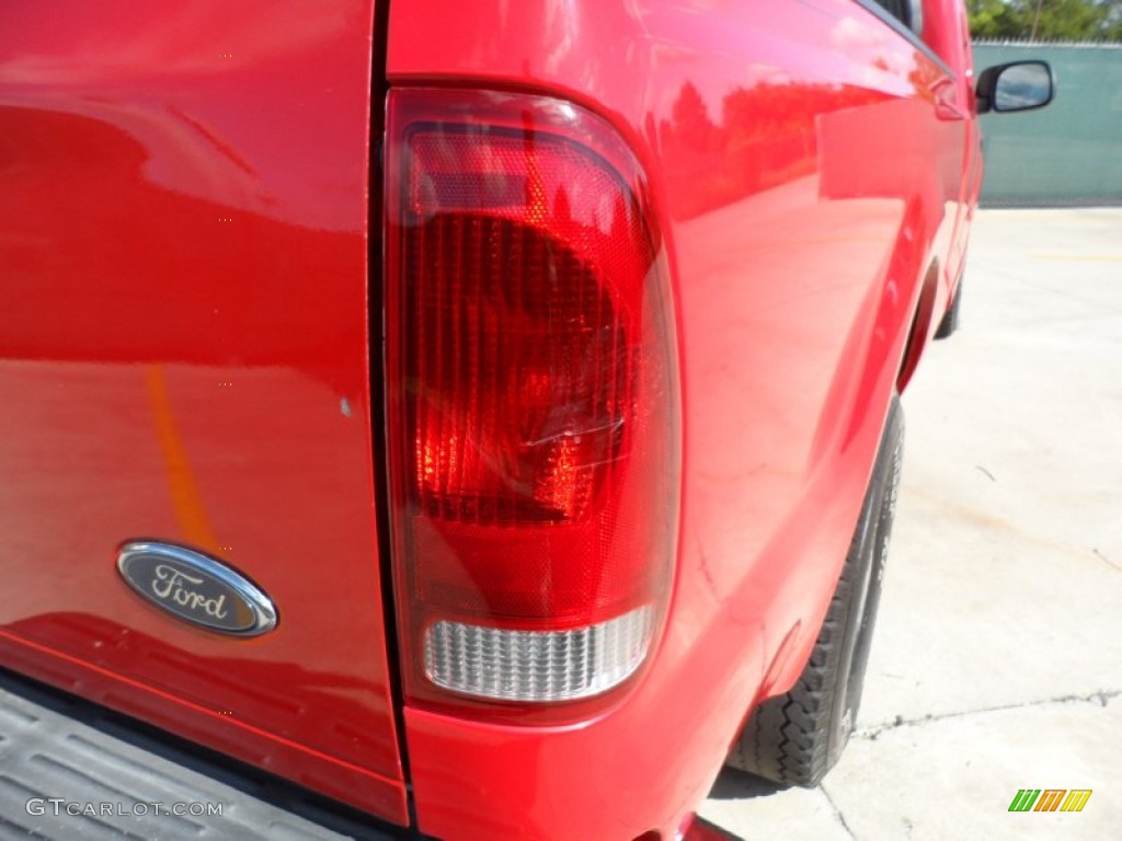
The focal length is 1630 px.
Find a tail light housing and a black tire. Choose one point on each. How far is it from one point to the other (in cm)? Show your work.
Tail light housing: pixel (524, 403), depth ≈ 123.0 cm
Black tire: pixel (836, 653), depth ≈ 202.4 cm
Offset across the image ≈ 47.7 cm
Depth offset = 202.4 − 123.0 = 79.4 cm
Total distance = √(offset across the image² + depth offset²) = √(47.7² + 79.4²) = 92.6 cm
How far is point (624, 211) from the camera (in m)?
1.202
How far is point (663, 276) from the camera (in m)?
1.239
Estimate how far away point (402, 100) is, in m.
1.173
